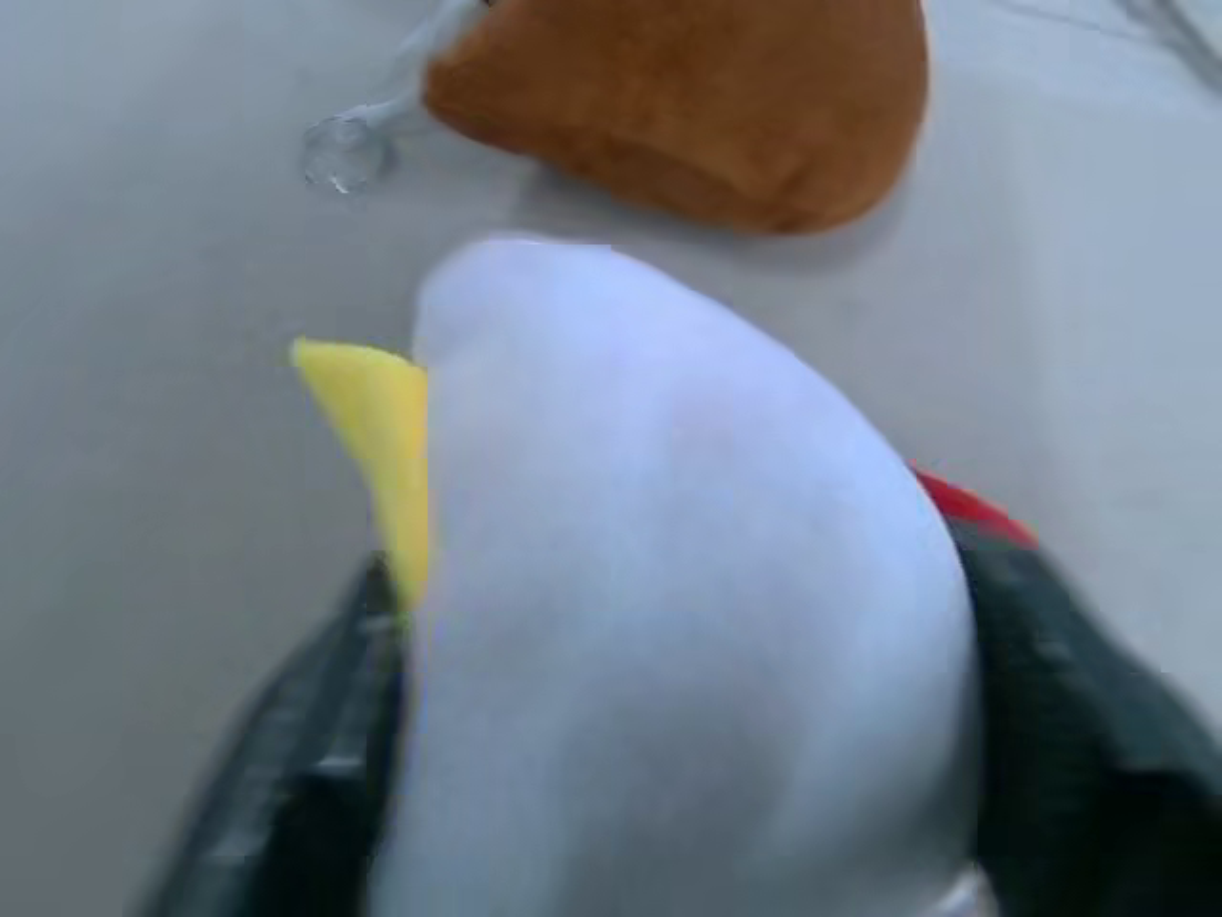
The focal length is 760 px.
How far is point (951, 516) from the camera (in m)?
0.081
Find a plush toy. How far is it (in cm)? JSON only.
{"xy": [694, 650], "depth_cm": 6.0}
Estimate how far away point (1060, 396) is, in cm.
13.9
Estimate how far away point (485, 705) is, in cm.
6.1
